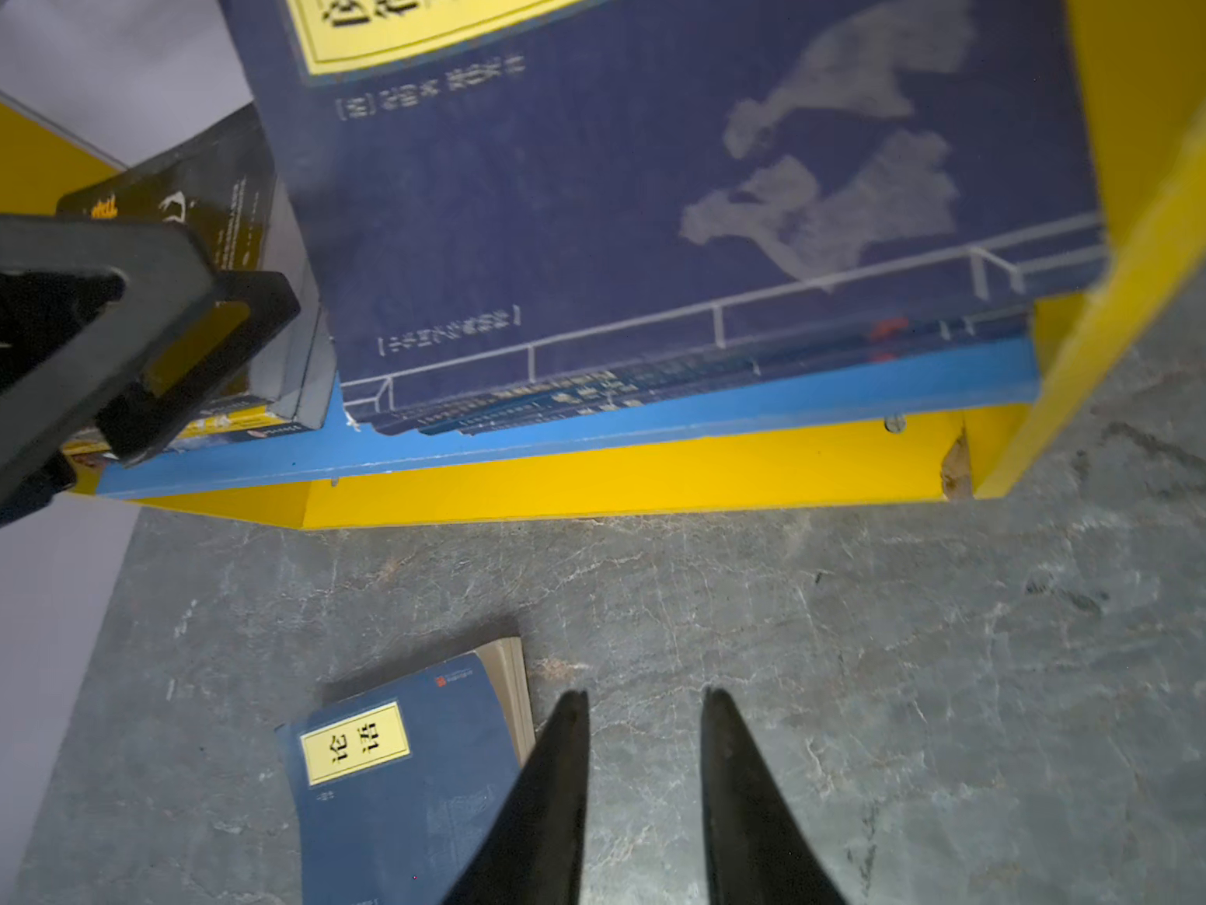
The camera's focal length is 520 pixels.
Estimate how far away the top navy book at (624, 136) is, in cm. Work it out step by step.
True size ≈ 18.9 cm
Endpoints: (289, 193), (1072, 61)
Size in pixels = sqrt((1072 - 289)^2 + (193 - 61)^2) = 794 px
Distance = focal length * true size / size in pixels = 520 * 18.9 / 794 = 12.4 cm
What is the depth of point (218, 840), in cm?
39.4
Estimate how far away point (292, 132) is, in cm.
15.1
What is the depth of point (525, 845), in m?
0.064
